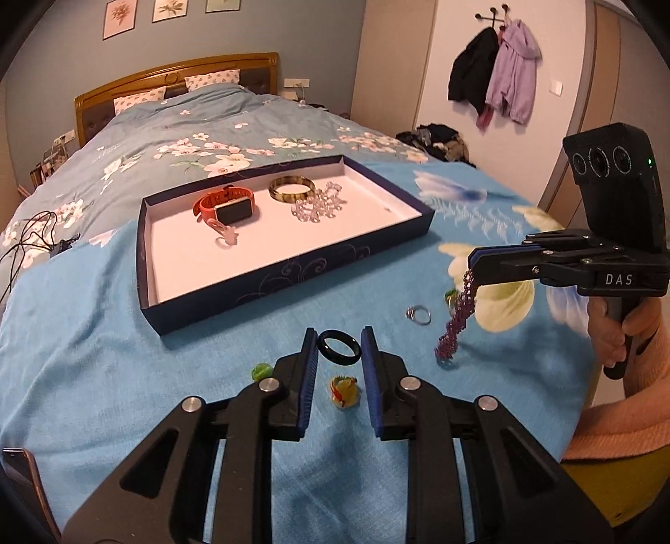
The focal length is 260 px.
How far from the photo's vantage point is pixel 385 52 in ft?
5.52

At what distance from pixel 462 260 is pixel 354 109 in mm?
2683

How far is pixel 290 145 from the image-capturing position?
797mm

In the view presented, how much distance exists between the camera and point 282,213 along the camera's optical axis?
28.6 cm

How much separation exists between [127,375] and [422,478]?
190mm

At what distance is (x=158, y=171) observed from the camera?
1.432 ft

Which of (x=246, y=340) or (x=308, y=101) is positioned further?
(x=308, y=101)

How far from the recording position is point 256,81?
1634 millimetres

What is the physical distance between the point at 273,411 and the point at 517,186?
179.3cm

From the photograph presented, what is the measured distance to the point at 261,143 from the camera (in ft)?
2.56

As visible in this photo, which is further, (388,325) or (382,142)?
(382,142)

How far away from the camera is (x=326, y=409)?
14.0 cm

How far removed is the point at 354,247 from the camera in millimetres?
226

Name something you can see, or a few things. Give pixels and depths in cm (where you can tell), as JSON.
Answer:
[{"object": "purple beaded chain", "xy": [456, 322]}, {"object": "blue bedspread", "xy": [104, 363]}, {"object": "yellow-and-red charm", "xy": [344, 391], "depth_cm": 14.0}, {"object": "black ring", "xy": [339, 346]}]

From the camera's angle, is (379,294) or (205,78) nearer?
(379,294)

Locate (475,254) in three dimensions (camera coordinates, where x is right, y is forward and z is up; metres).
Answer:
(0.082, 0.139, 0.009)

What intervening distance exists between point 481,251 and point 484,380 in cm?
10.1

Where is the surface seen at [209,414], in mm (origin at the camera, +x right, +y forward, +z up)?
(-41, 66, -46)
